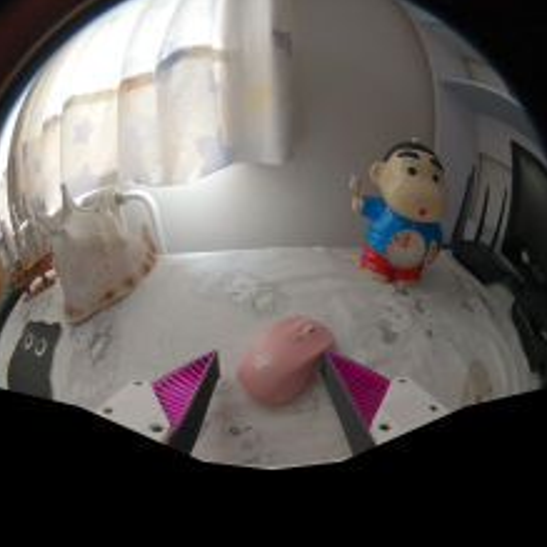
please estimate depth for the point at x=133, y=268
29.9 centimeters
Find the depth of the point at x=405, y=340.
22.6 centimeters
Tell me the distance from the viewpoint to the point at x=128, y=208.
53.5 centimeters
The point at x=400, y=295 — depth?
29.2 centimeters
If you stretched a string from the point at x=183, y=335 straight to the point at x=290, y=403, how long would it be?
14.1 centimeters
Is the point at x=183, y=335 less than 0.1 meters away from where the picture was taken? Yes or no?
No
